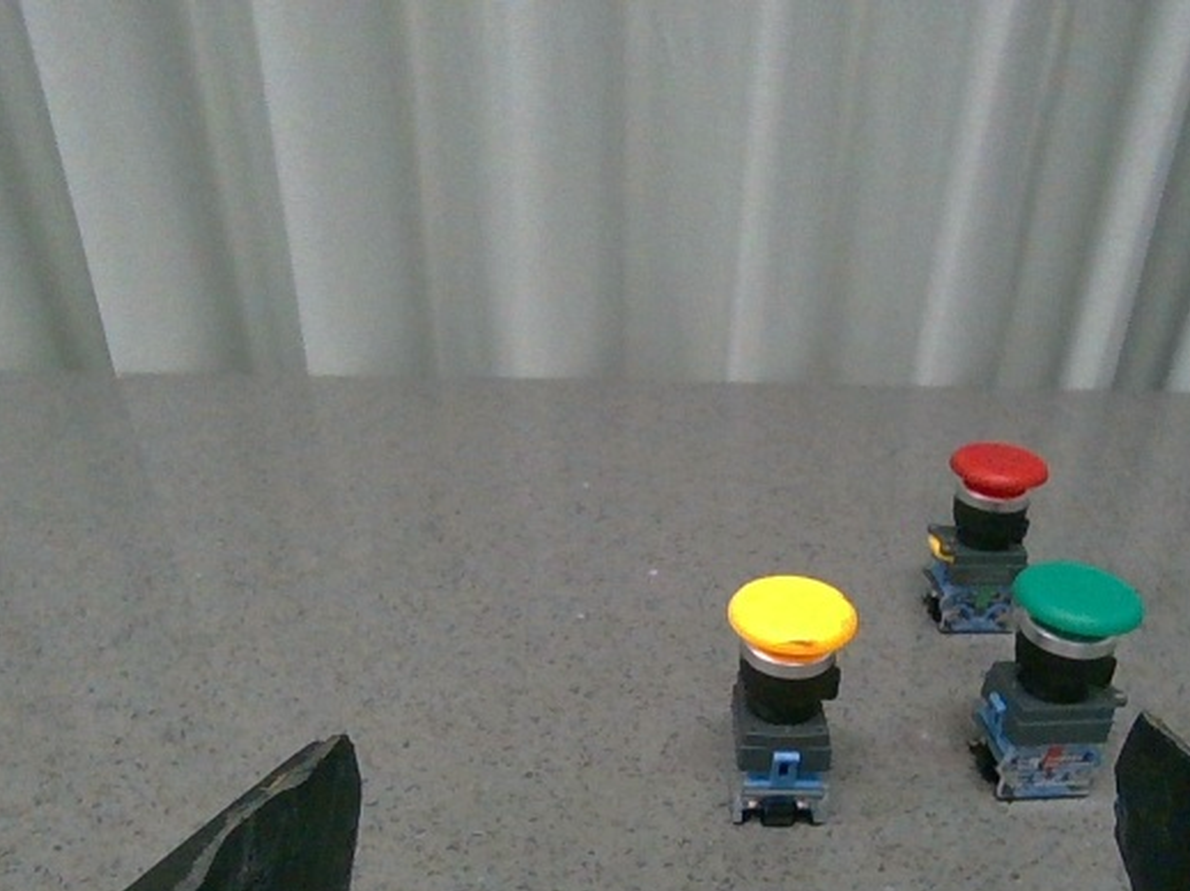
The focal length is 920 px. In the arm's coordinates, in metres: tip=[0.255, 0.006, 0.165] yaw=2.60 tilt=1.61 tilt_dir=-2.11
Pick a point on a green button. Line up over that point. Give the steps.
Green button: at (1076, 598)
Spot straight below the gripper: below the picture
Offset right in the picture ≈ 0.125 m
Offset up in the picture ≈ 0.160 m
Picture right, in the arm's axes = (cos(yaw), sin(yaw)) = (cos(2.60), sin(2.60)) = (-0.857, 0.516)
Picture up, in the arm's axes = (-sin(yaw), cos(yaw)) = (-0.516, -0.857)
Move = offset right · picture right + offset up · picture up = 0.125 · (-0.857, 0.516) + 0.160 · (-0.516, -0.857) = (-0.190, -0.073) m
Goal = tip + move = (0.255, 0.006) + (-0.190, -0.073) = (0.065, -0.067) m
Length of the move = √((-0.190)² + (-0.073)²) = 0.204 m
Lined up before the move (within 0.02 m)? 0.204 ≥ 0.02, so no
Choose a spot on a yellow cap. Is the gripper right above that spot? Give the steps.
Yellow cap: at (793, 618)
Spot straight below the gripper: below the picture
Offset right in the picture ≈ 0.038 m
Offset up in the picture ≈ 0.152 m
Picture right, in the arm's axes = (cos(yaw), sin(yaw)) = (cos(2.60), sin(2.60)) = (-0.857, 0.516)
Picture up, in the arm's axes = (-sin(yaw), cos(yaw)) = (-0.516, -0.857)
Move = offset right · picture right + offset up · picture up = 0.038 · (-0.857, 0.516) + 0.152 · (-0.516, -0.857) = (-0.111, -0.111) m
Goal = tip + move = (0.255, 0.006) + (-0.111, -0.111) = (0.144, -0.105) m
Length of the move = √((-0.111)² + (-0.111)²) = 0.157 m
Lined up (within 0.02 m)? 0.157 ≥ 0.02, so no
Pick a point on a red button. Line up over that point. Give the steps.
Red button: at (993, 469)
Spot straight below the gripper: below the picture
Offset right in the picture ≈ 0.132 m
Offset up in the picture ≈ 0.257 m
Picture right, in the arm's axes = (cos(yaw), sin(yaw)) = (cos(2.60), sin(2.60)) = (-0.857, 0.516)
Picture up, in the arm's axes = (-sin(yaw), cos(yaw)) = (-0.516, -0.857)
Move = offset right · picture right + offset up · picture up = 0.132 · (-0.857, 0.516) + 0.257 · (-0.516, -0.857) = (-0.246, -0.152) m
Goal = tip + move = (0.255, 0.006) + (-0.246, -0.152) = (0.009, -0.146) m
Length of the move = √((-0.246)² + (-0.152)²) = 0.289 m
Lined up before the move (within 0.02 m)? 0.289 ≥ 0.02, so no
